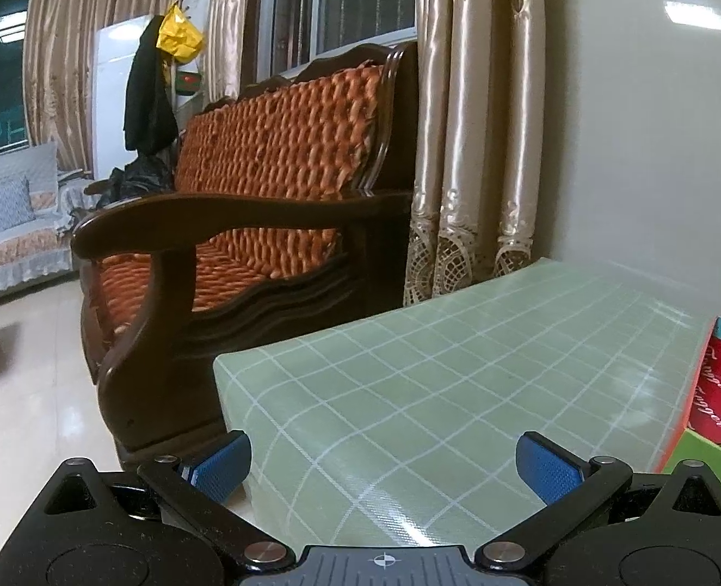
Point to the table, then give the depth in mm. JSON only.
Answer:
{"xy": [440, 352], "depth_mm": 321}

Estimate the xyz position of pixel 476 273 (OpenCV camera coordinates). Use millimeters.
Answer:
(192, -34, 660)

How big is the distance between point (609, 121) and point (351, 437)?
2.065 ft

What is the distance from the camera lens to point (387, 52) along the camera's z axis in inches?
29.58

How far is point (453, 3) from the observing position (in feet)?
1.752

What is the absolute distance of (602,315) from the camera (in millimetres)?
406

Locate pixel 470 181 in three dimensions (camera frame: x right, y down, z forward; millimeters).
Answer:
(173, -180, 614)

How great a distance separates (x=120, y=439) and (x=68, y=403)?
651 mm

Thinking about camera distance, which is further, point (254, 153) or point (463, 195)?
point (254, 153)

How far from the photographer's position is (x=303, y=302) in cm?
72.7

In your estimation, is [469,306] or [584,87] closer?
[469,306]

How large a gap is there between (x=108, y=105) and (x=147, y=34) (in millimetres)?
746

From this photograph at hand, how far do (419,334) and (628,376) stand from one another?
19.1 cm

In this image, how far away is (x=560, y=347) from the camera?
13.18 inches

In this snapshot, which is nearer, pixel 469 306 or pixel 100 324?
pixel 469 306

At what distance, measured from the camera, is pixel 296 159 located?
93.1 centimetres

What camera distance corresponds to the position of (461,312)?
39.8 cm

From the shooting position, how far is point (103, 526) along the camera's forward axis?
0.182ft
